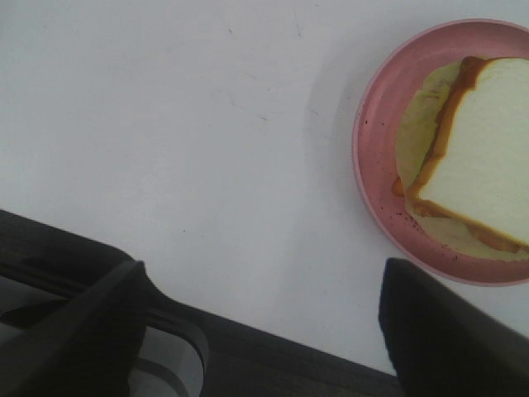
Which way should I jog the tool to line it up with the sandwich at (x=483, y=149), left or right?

right

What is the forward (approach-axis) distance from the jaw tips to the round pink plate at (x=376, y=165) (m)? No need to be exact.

0.22 m

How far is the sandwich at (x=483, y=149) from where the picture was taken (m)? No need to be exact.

0.30 m

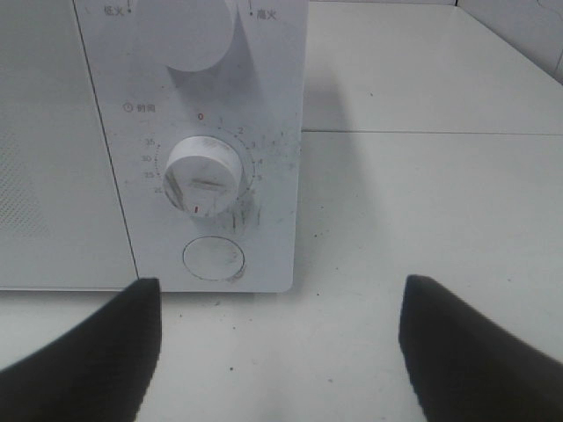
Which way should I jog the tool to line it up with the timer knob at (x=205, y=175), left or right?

left

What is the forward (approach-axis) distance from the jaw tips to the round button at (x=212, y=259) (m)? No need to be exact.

0.13 m

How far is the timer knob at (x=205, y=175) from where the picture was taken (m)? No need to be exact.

0.21 m

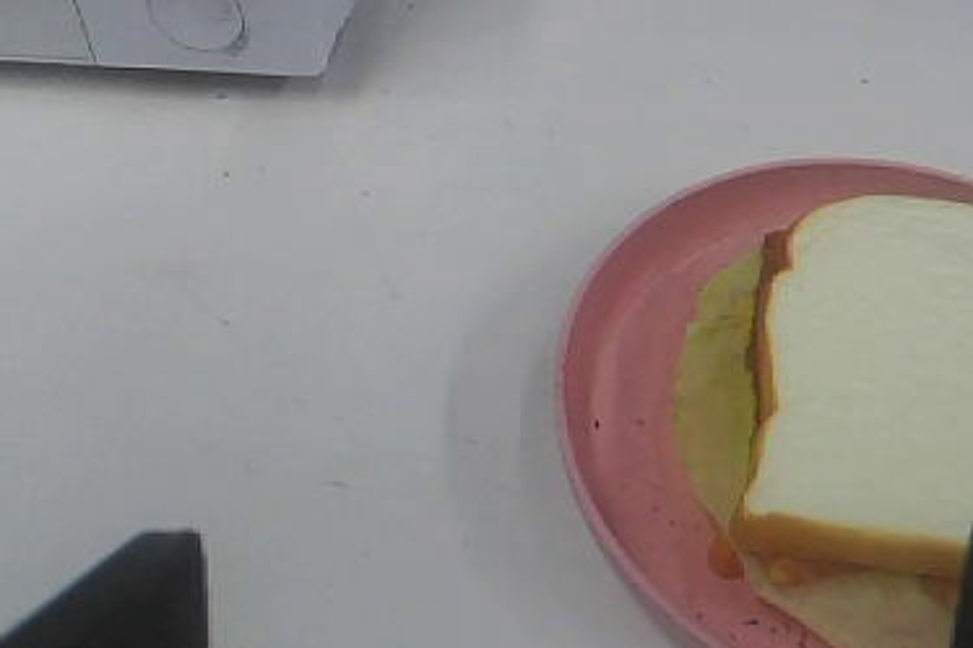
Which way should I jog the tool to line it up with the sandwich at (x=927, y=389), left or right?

right

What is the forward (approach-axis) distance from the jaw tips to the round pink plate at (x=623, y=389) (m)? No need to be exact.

0.29 m

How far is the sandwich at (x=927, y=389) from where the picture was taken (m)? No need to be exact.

0.38 m

